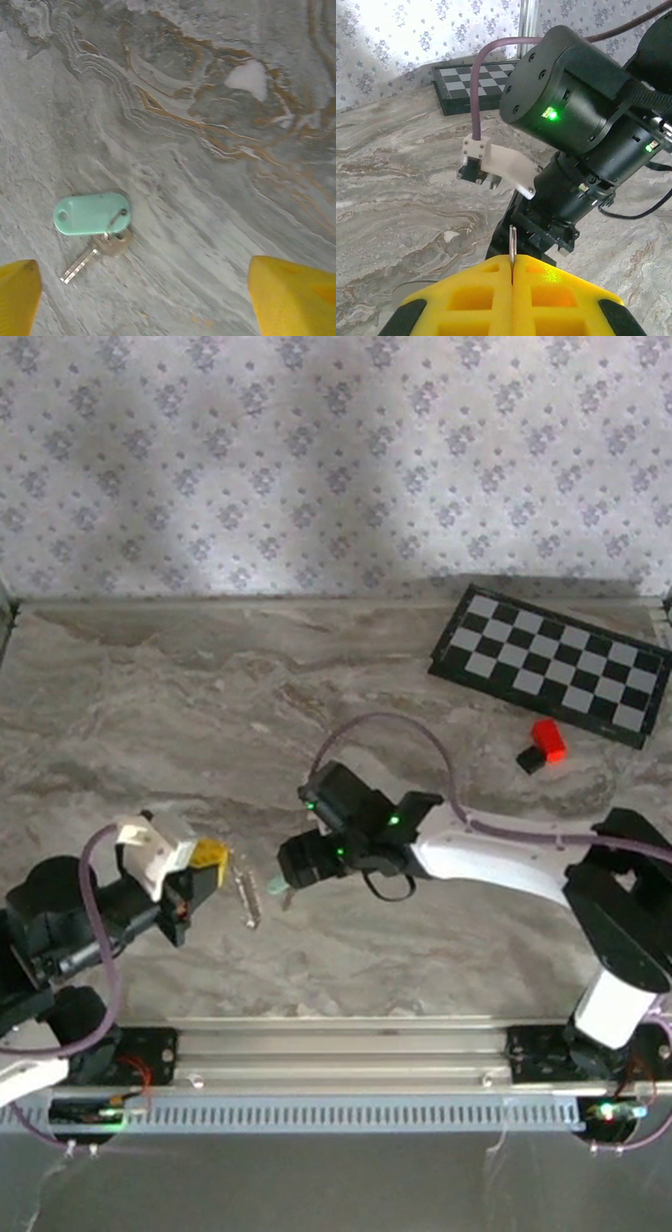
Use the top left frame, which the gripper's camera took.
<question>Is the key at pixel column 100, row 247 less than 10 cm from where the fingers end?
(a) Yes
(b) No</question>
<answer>(a) Yes</answer>
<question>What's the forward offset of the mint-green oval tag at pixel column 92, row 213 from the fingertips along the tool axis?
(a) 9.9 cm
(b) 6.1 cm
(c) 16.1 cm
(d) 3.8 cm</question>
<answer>(b) 6.1 cm</answer>
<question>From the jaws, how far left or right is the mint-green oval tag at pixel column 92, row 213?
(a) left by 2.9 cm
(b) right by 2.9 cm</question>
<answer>(a) left by 2.9 cm</answer>
